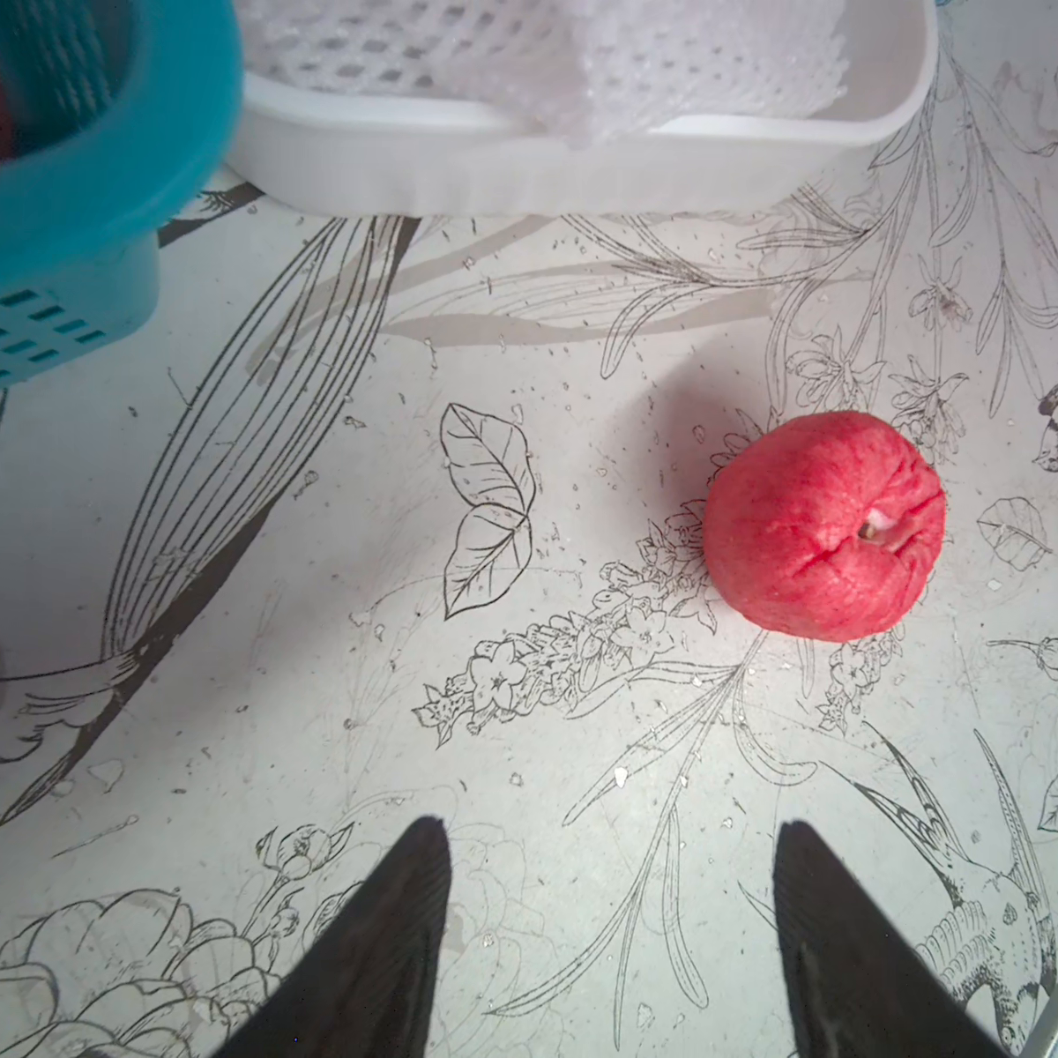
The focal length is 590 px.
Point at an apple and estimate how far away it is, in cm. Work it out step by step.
Location: (823, 523)
Endpoints: (807, 638), (841, 411)
Size in the image = sqrt((841 - 807)^2 + (638 - 411)^2) = 230 px
True size ≈ 6.5 cm
Depth = focal length * true size / size in the image = 590 * 6.5 / 230 = 16.7 cm
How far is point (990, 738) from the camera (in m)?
0.267
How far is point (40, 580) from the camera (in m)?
0.157
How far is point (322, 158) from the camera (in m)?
0.147
